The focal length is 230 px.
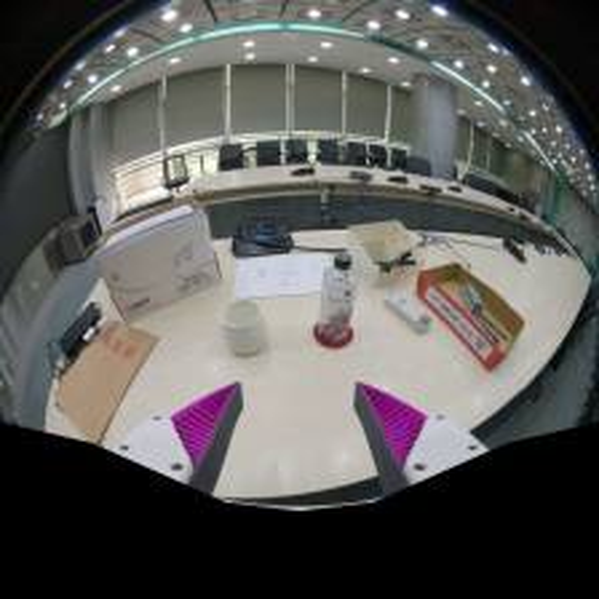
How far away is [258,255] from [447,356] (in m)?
0.641

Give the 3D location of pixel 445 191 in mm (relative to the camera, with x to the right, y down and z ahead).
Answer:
(1577, -1170, 1987)

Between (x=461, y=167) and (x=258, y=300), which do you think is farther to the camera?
(x=461, y=167)

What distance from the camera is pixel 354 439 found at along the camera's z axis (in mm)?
335

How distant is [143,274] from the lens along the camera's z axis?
480mm

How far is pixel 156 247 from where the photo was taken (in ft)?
1.542

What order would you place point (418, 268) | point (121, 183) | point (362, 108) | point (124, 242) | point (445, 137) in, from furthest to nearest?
point (362, 108) → point (121, 183) → point (445, 137) → point (418, 268) → point (124, 242)

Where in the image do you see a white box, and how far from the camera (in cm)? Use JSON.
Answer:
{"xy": [161, 263], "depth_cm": 50.1}

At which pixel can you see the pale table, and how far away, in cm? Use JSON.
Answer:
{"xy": [308, 402], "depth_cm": 39.2}

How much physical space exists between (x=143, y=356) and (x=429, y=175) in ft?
13.146

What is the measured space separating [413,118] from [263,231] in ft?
15.805

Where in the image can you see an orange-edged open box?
[471,311]

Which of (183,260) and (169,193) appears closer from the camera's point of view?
(183,260)

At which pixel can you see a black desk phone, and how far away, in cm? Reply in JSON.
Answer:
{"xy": [263, 239], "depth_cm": 77.1}

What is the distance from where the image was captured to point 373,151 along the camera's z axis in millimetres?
4882

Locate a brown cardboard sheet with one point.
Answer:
[102, 383]

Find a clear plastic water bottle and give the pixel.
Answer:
[335, 298]

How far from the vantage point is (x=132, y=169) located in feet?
10.964

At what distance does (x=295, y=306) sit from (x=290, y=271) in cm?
15.3

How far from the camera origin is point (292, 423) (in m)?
0.360

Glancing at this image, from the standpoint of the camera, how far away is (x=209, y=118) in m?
3.410

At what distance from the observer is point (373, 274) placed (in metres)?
0.629

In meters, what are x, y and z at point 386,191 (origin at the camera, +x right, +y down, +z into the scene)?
(0.764, -0.958, 1.837)
